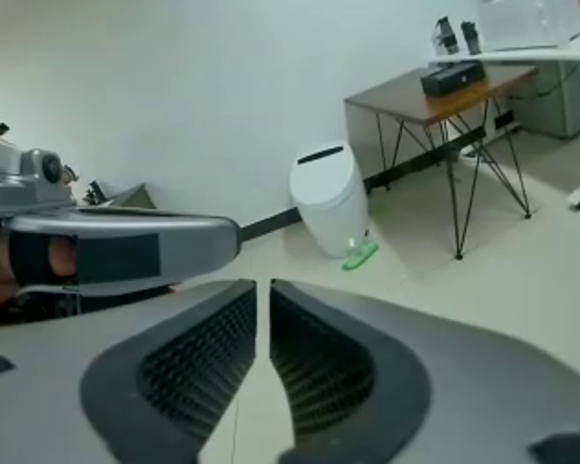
**Question:** Need depth of the surface at (347, 142) from the camera. Round it.
**Answer:** ~184 centimeters

**Question:** Estimate depth: the surface at (83, 87). Round it.
**Answer:** ~147 centimeters

**Question:** depth of the surface at (430, 213)
Round it.
**Answer:** ~160 centimeters

**Question:** I want to know how far the surface at (503, 198) is from the surface at (347, 142). Round it.
**Answer:** ~103 centimeters

**Question:** distance camera the surface at (246, 173)
Round it.
**Answer:** ~190 centimeters

**Question:** Need depth of the surface at (503, 198) from the camera. Round it.
**Answer:** ~140 centimeters

**Question:** Is the surface at (285, 206) nearer than 90 centimeters to the camera or not? Return a boolean.
**Answer:** false

**Question:** I'd like the distance from the camera to the surface at (81, 121). Round it.
**Answer:** ~160 centimeters

